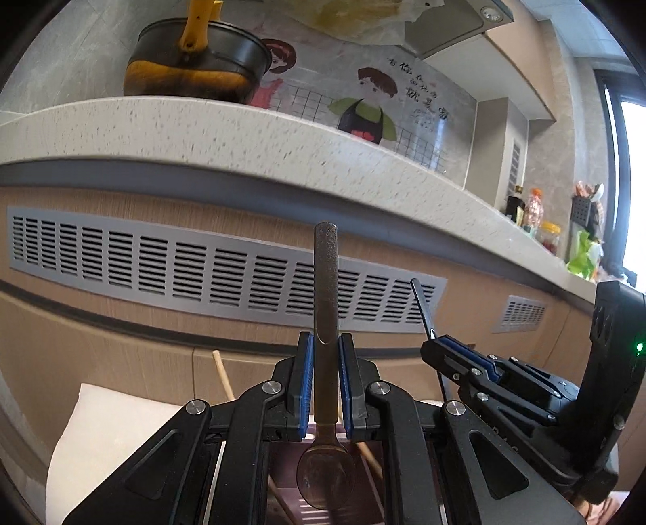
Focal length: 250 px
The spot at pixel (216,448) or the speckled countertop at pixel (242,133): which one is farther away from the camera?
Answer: Farther: the speckled countertop at pixel (242,133)
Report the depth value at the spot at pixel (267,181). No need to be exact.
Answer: 18 centimeters.
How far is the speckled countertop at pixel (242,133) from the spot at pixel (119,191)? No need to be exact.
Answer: Estimated: 13 centimeters.
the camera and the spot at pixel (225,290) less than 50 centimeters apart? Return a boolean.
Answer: true
